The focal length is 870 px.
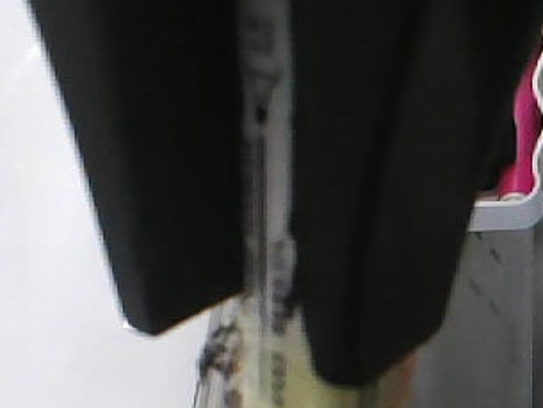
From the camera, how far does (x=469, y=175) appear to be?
0.084 metres

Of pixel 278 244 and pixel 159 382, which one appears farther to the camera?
pixel 159 382

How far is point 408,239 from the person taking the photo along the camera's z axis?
82mm

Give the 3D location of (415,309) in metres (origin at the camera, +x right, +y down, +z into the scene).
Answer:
(0.015, 0.011, 0.089)

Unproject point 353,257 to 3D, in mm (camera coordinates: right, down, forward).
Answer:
(7, 5, 78)

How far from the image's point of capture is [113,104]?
0.266 feet

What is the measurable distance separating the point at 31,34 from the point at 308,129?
186 mm

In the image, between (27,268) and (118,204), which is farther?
(27,268)

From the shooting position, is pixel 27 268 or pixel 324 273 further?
pixel 27 268

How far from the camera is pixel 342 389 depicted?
0.091 meters

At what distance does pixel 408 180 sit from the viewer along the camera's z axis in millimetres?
78

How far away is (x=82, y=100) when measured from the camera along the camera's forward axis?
0.083 meters

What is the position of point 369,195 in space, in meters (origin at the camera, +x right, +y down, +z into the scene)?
(0.008, -0.001, 0.075)

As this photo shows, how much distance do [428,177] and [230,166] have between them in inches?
0.78

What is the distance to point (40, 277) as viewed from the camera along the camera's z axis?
0.218 meters

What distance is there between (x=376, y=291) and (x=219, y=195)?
0.061 feet

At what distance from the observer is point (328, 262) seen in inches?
3.11

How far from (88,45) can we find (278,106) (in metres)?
0.018

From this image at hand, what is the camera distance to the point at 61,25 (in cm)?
8.0

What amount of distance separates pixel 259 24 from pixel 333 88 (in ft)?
0.039
